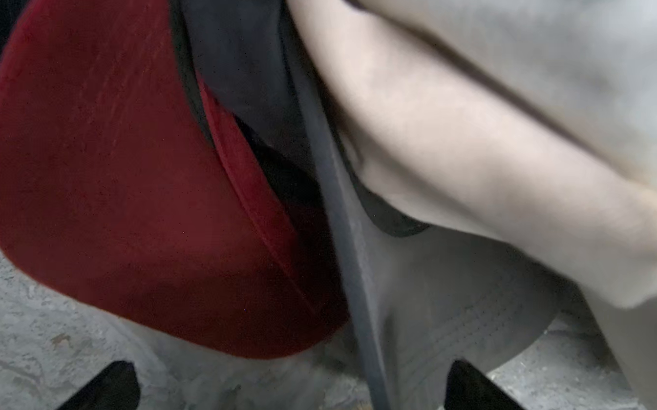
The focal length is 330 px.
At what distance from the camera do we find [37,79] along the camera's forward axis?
2.88 inches

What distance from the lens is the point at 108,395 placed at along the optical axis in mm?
80

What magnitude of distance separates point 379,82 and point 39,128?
88 millimetres

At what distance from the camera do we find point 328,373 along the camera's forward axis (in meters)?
0.157

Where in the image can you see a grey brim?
[449,303]

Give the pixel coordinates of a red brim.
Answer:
(114, 161)

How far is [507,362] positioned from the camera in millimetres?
167

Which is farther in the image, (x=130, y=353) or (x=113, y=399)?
(x=130, y=353)

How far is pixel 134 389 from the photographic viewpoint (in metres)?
0.096

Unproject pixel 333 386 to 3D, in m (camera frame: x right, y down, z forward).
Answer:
(0.001, 0.078, 0.156)

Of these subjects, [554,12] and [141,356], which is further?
[141,356]

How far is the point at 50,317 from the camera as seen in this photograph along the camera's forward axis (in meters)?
0.149

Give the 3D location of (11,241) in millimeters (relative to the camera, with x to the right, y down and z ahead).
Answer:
(-91, 10, 84)

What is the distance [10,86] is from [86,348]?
127mm

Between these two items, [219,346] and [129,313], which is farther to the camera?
[219,346]

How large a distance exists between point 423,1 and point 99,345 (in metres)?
0.184

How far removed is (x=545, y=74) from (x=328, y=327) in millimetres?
127

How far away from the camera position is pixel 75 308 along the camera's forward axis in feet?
0.500

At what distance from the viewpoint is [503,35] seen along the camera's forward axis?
0.213ft
